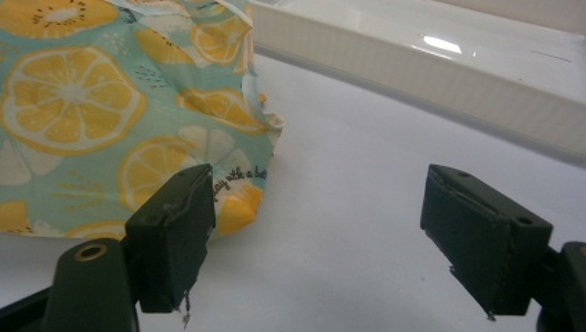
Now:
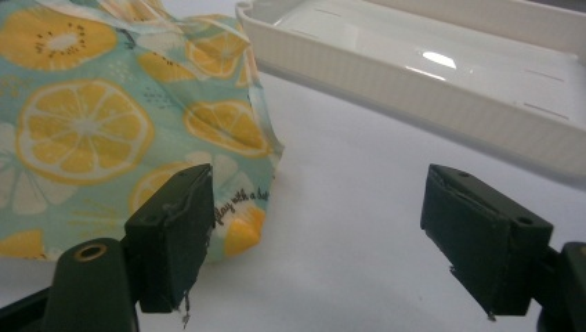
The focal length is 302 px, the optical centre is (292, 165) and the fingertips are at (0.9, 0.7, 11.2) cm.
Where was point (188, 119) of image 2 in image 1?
[182, 96]
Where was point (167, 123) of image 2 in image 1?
[160, 95]
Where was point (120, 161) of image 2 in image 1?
[108, 131]
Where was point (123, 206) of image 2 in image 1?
[111, 180]
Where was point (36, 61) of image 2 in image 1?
[30, 30]
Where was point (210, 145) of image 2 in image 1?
[206, 120]
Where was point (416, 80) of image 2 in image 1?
[419, 59]
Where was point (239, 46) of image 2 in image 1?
[244, 30]
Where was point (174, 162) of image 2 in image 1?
[167, 136]
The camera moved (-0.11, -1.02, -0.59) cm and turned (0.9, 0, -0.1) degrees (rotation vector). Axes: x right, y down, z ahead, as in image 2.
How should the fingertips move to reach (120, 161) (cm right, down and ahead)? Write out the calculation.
Match in image 1: (108, 131)
Lens distortion: small
Without the rotation = (108, 131) rotated by (-0.9, 0, 0.1) degrees = (108, 135)
Disparity in y = 135 − 161 = -26 px
Pixels from centre = 135 − 165 = -30 px
Depth = (focal length × move down − pixels from centre × move ahead) ÷ disparity = (302 × (-1.02) − (-30) × (-0.59)) ÷ (-26) = (-308.04 − 17.7) ÷ (-26) = -325.74 ÷ (-26) = 12.5 cm
Right of the camera = (x − centre x) × depth ÷ focal length = (120 − 292) × 12.5 ÷ 302 = -7.1 cm
Down from the camera = (y − centre y) × depth ÷ focal length = (161 − 165) × 12.5 ÷ 302 = -0.2 cm
Offset = (right, down, depth) − fingertips = (-7.1, -0.2, 12.5) − (0.9, 0.7, 11.2) = (-8.0, -0.9, 1.3) cm
Would closing now pinch that exact spot? no
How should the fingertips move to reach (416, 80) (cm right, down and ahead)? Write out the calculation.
Match in image 1: (419, 59)
Lens distortion: small, but there's too little parallax to triangulate reliably
Depth by eye ≈ 22.2 cm
Right of the camera = (x − centre x) × depth ÷ focal length = (416 − 292) × 22.2 ÷ 302 = 9.1 cm
Down from the camera = (y − centre y) × depth ÷ focal length = (80 − 165) × 22.2 ÷ 302 = -6.2 cm
Offset = (right, down, depth) − fingertips = (9.1, -6.2, 22.2) − (0.9, 0.7, 11.2) = (8.2, -6.9, 11.0) cm
Would closing now pinch that exact spot? no
